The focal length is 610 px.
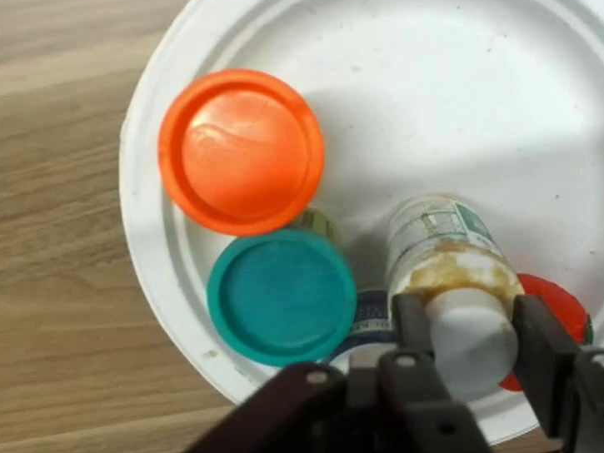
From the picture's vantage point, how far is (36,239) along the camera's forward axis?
0.887ft

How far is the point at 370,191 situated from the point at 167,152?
3.52 inches

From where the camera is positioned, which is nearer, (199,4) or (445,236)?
(445,236)

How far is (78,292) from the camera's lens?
0.905ft

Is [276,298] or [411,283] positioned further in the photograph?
[276,298]

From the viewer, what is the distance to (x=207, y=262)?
256mm

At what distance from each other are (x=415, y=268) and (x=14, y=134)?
0.575 feet

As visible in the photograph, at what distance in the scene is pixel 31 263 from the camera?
274 mm

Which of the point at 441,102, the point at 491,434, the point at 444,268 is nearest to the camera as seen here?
the point at 444,268

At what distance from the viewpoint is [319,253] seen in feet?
0.662

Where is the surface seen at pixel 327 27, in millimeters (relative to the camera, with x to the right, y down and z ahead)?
(10, -73, 229)

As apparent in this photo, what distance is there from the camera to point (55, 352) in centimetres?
28.6

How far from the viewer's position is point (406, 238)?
0.201 meters

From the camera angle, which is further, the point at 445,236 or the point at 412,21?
the point at 412,21

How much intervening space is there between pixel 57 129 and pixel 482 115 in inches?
6.62

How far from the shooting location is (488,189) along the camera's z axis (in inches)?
9.54

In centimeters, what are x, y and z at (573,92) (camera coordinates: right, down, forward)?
(10.3, -5.1, 22.6)

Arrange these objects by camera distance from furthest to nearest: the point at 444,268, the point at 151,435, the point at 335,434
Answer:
1. the point at 151,435
2. the point at 444,268
3. the point at 335,434

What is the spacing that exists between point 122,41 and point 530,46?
15.4 cm

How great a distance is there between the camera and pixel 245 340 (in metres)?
0.213

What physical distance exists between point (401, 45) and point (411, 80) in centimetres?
1.3

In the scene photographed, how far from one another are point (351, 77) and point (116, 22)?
9.0 cm

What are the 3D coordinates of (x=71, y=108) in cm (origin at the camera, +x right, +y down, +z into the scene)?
(-9.0, -4.6, 25.2)
